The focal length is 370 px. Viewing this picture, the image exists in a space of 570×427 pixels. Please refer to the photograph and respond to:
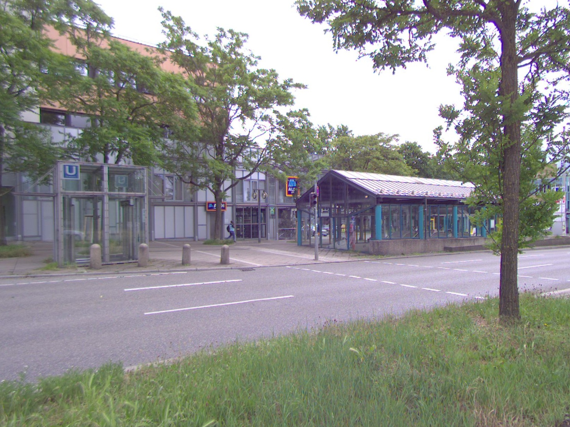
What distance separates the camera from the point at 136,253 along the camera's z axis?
13.2 meters

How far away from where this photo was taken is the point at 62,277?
11.0 m

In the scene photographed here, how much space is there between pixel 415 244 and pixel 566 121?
54.0ft

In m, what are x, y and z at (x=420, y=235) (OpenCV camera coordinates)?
(7.72, 1.20, 20.35)

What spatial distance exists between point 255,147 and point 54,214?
69.9ft

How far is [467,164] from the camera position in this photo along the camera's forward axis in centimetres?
454

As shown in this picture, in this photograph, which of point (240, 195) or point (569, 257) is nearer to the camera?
point (569, 257)

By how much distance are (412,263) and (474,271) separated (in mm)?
2698

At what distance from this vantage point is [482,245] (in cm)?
446

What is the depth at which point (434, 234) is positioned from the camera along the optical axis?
70.0ft

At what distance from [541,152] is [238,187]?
2869 cm

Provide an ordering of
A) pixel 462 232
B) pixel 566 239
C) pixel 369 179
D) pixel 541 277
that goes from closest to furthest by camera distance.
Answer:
1. pixel 541 277
2. pixel 369 179
3. pixel 462 232
4. pixel 566 239

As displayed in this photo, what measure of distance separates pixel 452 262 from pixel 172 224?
2173 centimetres

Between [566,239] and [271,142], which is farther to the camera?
[566,239]

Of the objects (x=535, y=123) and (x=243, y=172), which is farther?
(x=243, y=172)

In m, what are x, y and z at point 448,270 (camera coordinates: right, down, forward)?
(5.27, 1.74, 11.41)

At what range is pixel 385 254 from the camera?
17730 mm

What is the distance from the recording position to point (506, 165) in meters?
4.11

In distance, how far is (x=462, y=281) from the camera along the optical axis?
8.98 meters

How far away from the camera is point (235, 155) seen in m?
26.4

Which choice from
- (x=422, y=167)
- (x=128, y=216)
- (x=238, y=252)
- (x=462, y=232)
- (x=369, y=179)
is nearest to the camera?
(x=128, y=216)

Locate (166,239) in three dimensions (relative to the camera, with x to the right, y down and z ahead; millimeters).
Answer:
(-8451, 1791, 26881)

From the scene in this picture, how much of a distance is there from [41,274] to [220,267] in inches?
211
